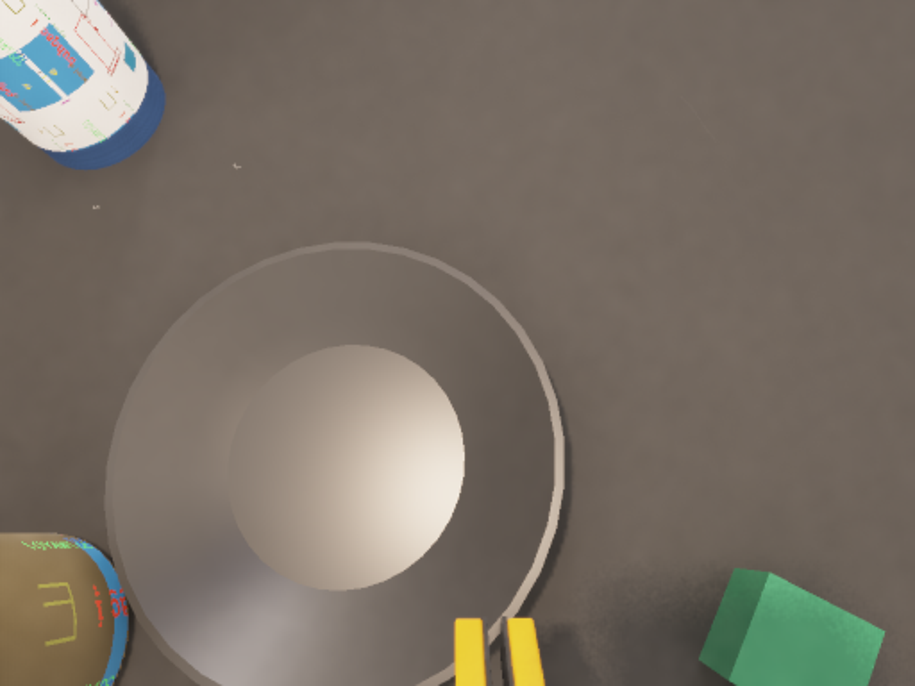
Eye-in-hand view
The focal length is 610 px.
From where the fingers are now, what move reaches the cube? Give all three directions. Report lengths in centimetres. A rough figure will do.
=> right: 9 centimetres; down: 2 centimetres; forward: 3 centimetres
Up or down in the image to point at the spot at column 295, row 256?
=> up
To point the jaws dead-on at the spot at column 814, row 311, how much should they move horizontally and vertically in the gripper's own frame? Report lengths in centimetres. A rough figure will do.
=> right: 13 centimetres; up: 5 centimetres
